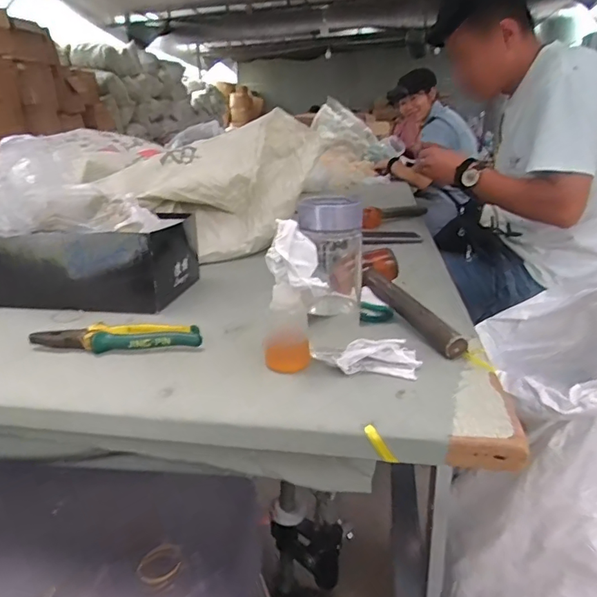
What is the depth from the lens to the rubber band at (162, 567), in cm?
51.3
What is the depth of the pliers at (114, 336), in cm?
57.8
